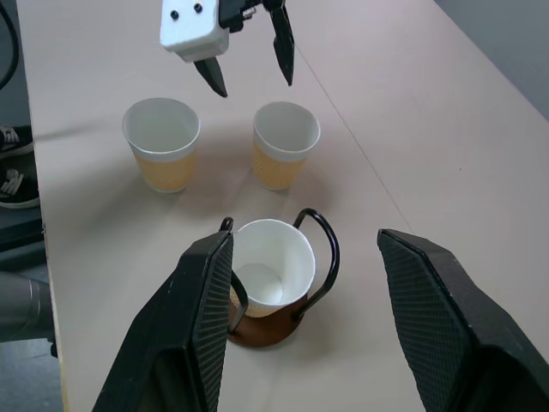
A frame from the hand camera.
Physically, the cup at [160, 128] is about 10 cm in length.
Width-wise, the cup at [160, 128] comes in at 6 cm.
